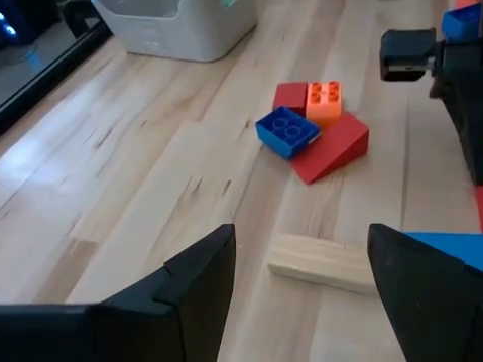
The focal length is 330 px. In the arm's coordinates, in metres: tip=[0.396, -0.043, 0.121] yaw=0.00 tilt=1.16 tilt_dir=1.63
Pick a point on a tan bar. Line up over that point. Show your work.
Tan bar: at (319, 263)
Where the gripper would land: (314, 353)
Error right in the image ≈ 0.008 m
Error up in the image ≈ 0.045 m
Image right, in the arm's axes = (cos(yaw), sin(yaw)) = (cos(0.00), sin(0.00)) = (1.000, 0.000)
Image up, in the arm's axes = (-sin(yaw), cos(yaw)) = (0.000, 1.000)
Move = error right × image right + error up × image up = 0.008 × (1.000, 0.000) + 0.045 × (0.000, 1.000) = (0.008, 0.045) m
Goal = tip + move = (0.396, -0.043) + (0.008, 0.045) = (0.404, 0.002) m
Distance to move = √(0.008² + 0.045²) = 0.046 m
Lined up to begin with (within 0.02 m)? 0.046 ≥ 0.02, so no
